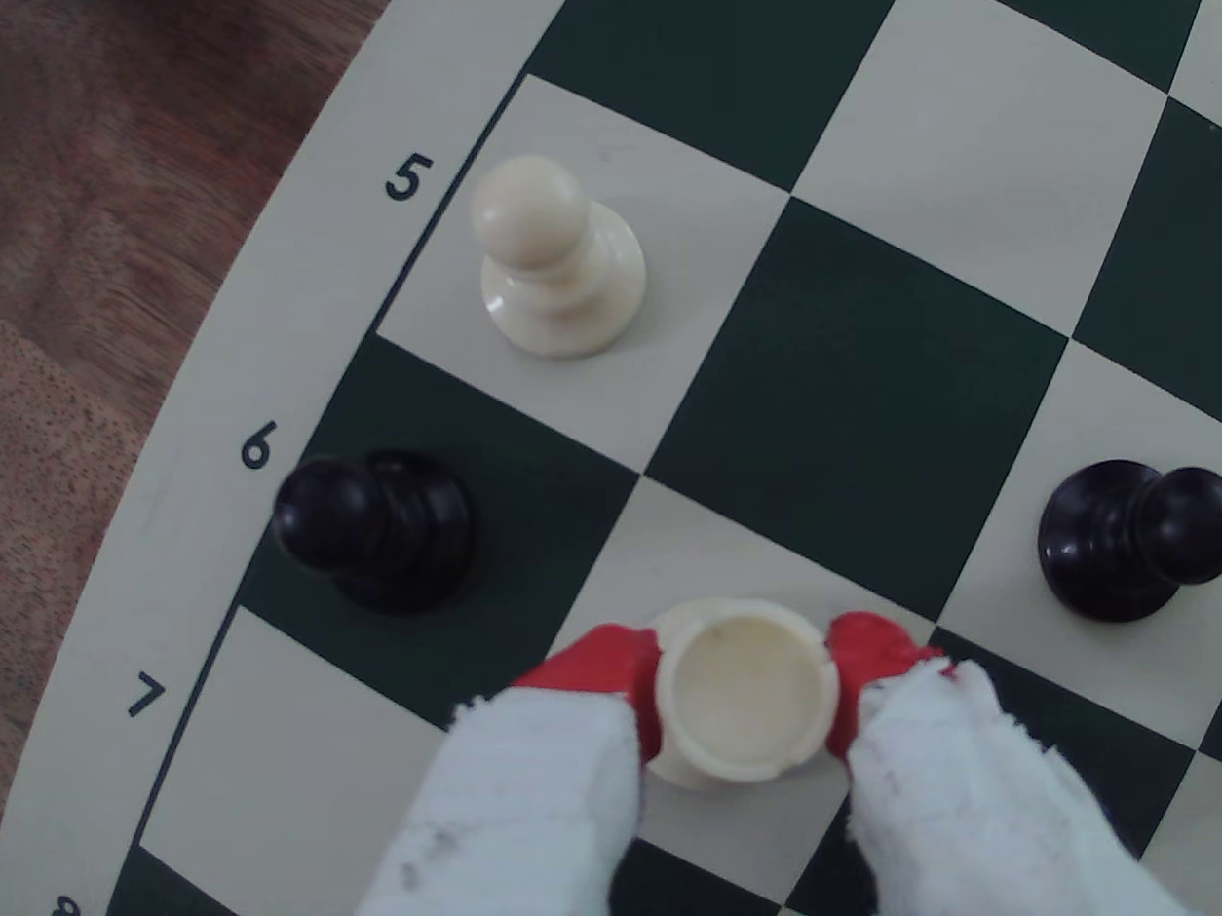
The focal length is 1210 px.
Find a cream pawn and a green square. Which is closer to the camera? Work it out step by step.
Cream pawn: pixel (556, 256), depth ≈ 11.5 cm
Green square: pixel (857, 401), depth ≈ 13.8 cm
Compare the depths: 11.5 < 13.8
Closer to the camera: cream pawn
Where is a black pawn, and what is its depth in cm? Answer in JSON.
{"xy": [371, 526], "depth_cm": 11.1}
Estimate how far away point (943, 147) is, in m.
0.142
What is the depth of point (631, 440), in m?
0.137
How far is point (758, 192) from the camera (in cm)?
14.2
